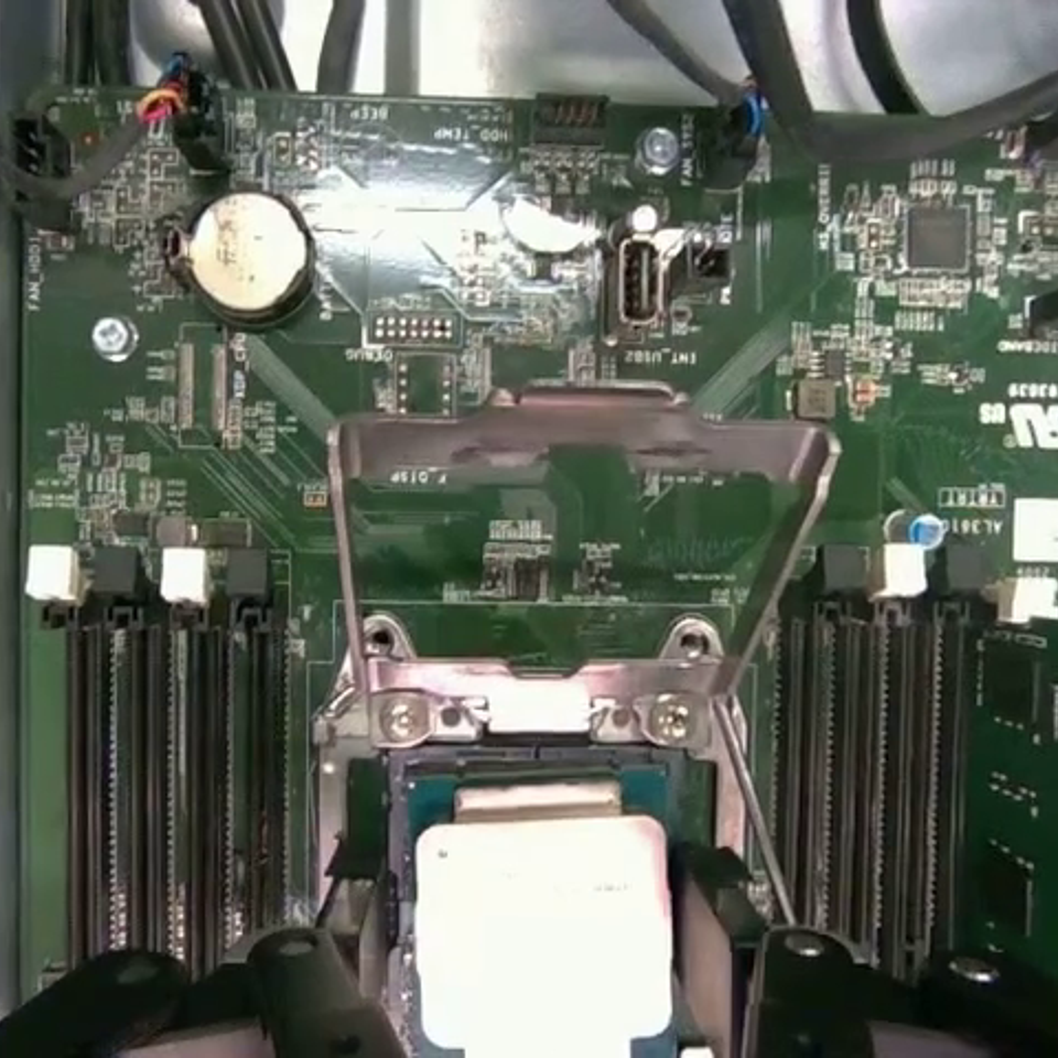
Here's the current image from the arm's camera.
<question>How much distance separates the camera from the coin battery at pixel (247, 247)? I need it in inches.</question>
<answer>~5.8 inches</answer>
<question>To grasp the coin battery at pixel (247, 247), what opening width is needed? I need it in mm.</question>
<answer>~23 millimetres</answer>
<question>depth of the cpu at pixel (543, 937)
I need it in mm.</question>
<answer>~135 millimetres</answer>
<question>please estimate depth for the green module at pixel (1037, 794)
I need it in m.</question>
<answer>~0.138 metres</answer>
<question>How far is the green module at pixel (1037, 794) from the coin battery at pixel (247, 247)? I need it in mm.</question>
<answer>~157 millimetres</answer>
